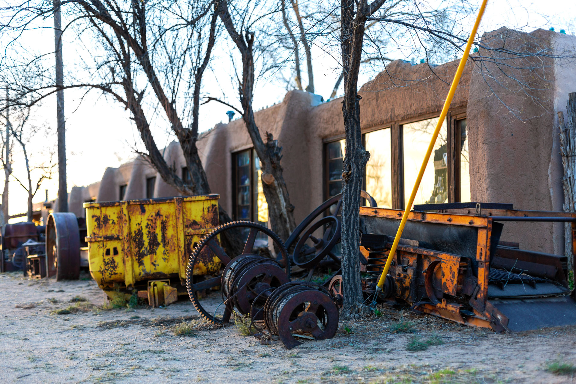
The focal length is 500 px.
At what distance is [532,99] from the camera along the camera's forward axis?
594 cm

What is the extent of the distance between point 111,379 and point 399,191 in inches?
224

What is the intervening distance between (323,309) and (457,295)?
1247mm

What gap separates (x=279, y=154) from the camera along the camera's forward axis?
921 cm

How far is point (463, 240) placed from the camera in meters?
4.54

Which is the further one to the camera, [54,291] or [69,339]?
[54,291]

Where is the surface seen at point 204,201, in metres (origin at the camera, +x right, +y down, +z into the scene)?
(-1.17, 0.13, 6.93)

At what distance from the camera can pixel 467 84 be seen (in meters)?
6.62

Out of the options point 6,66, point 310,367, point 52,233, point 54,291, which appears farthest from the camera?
point 52,233

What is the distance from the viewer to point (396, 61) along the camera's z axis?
7.71 m

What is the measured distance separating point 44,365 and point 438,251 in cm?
357

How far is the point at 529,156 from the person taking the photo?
6047 mm

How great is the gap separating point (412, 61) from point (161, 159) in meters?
4.64

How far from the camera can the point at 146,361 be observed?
4.00 metres

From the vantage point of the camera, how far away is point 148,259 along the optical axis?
22.2 ft

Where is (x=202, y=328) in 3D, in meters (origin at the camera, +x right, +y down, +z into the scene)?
(-0.90, 1.44, 5.27)

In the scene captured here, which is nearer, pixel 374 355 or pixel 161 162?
pixel 374 355

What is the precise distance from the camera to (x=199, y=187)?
9109 mm

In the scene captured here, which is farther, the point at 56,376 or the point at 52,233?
the point at 52,233

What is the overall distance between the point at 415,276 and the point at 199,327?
2.32 m

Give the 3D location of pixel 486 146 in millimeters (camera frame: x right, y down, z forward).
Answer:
(2446, -559, 6137)

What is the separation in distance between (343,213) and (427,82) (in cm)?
300

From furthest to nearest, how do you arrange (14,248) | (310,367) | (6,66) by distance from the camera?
(14,248)
(6,66)
(310,367)
